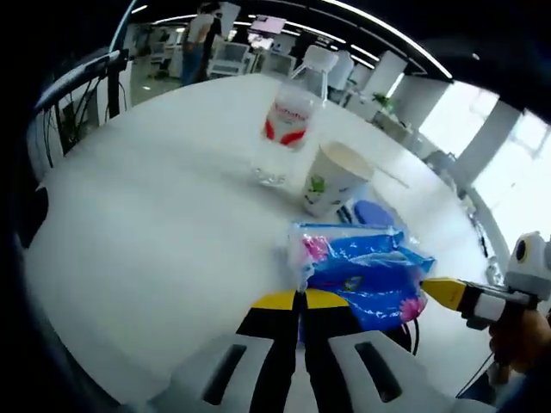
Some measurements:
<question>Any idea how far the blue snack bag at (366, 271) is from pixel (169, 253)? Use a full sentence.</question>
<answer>Between the blue snack bag at (366, 271) and pixel (169, 253), the distance is 171 millimeters.</answer>
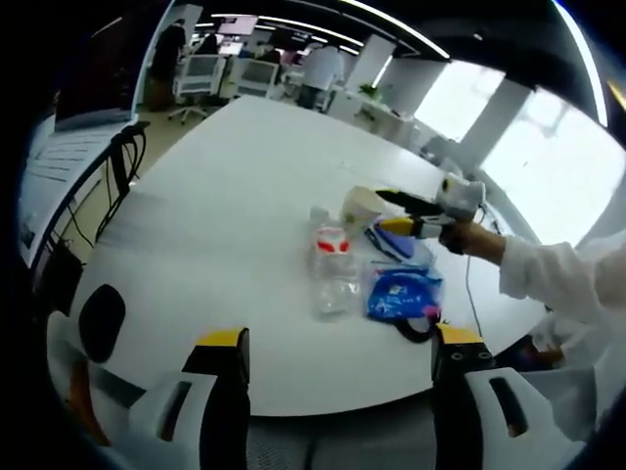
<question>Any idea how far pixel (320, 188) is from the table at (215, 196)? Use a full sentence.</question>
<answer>Between pixel (320, 188) and the table at (215, 196), the distance is 233 millimeters.</answer>
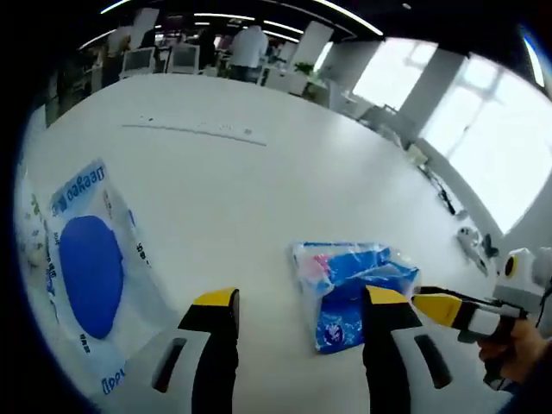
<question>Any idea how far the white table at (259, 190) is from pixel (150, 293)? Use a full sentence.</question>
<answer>Between the white table at (259, 190) and pixel (150, 293), the distance is 161 millimeters.</answer>
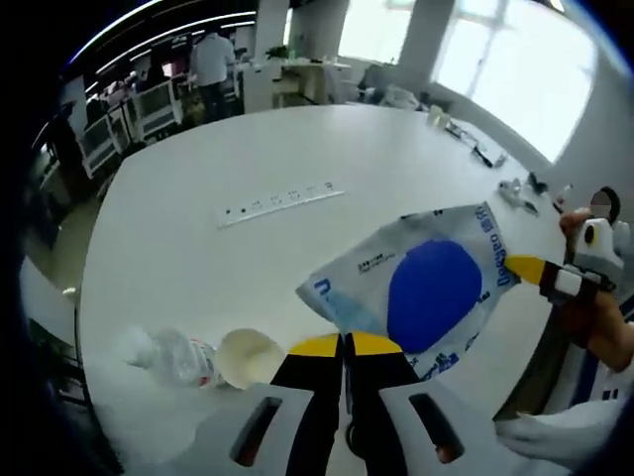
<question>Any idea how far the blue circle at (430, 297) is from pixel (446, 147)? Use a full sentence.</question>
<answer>Between the blue circle at (430, 297) and pixel (446, 147), the distance is 888 millimeters.</answer>
